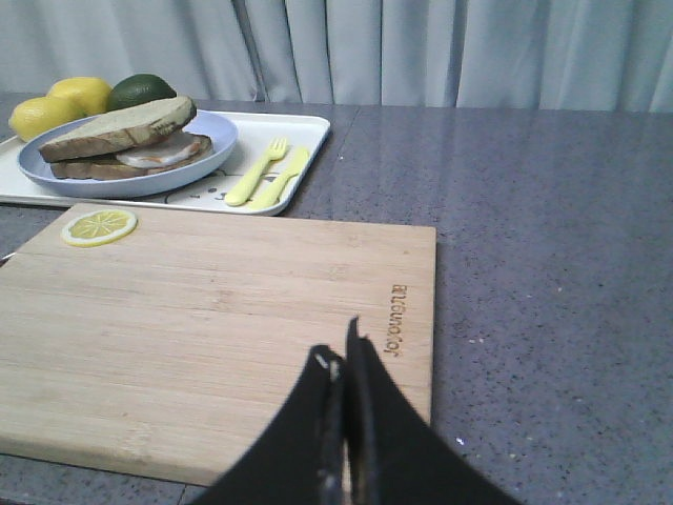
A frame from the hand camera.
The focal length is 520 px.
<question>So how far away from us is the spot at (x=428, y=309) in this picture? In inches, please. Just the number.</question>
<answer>13.4</answer>
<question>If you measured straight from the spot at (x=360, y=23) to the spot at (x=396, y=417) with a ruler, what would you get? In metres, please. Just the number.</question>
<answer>0.705</answer>
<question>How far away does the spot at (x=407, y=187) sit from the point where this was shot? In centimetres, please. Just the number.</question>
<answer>53.0</answer>
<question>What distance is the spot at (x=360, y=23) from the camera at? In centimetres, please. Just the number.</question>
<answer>70.8</answer>
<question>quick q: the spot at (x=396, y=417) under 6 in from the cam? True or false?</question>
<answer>true</answer>
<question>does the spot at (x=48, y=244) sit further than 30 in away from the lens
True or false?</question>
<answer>false</answer>
